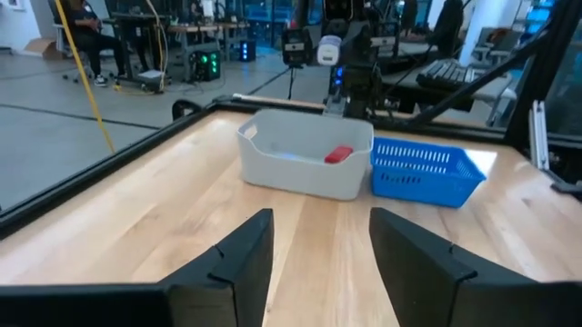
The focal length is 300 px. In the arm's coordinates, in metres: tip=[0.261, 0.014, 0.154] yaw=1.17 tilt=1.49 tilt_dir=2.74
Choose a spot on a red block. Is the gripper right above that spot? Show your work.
Red block: at (334, 155)
Spot straight below the gripper: below the image
Gap right in the image: about 0.057 m
Gap up in the image: about 0.317 m
Image right, in the arm's axes = (cos(yaw), sin(yaw)) = (cos(1.17), sin(1.17)) = (0.390, 0.921)
Image up, in the arm's axes = (-sin(yaw), cos(yaw)) = (-0.921, 0.390)
Move = gap right * image right + gap up * image up = 0.057 * (0.390, 0.921) + 0.317 * (-0.921, 0.390) = (-0.270, 0.176) m
Target = tip + move = (0.261, 0.014) + (-0.270, 0.176) = (-0.009, 0.190) m
Distance to move = sqrt((-0.270)^2 + 0.176^2) = 0.322 m
Lined up (within 0.02 m)? 0.322 >= 0.02, so no
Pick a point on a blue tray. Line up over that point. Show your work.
Blue tray: at (425, 173)
Spot straight below the gripper: below the image
Gap right in the image: about 0.173 m
Gap up in the image: about 0.264 m
Image right, in the arm's axes = (cos(yaw), sin(yaw)) = (cos(1.17), sin(1.17)) = (0.390, 0.921)
Image up, in the arm's axes = (-sin(yaw), cos(yaw)) = (-0.921, 0.390)
Move = gap right * image right + gap up * image up = 0.173 * (0.390, 0.921) + 0.264 * (-0.921, 0.390) = (-0.176, 0.262) m
Target = tip + move = (0.261, 0.014) + (-0.176, 0.262) = (0.085, 0.276) m
Distance to move = sqrt((-0.176)^2 + 0.262^2) = 0.316 m
Lined up already (within 0.02 m)? 0.316 >= 0.02, so no
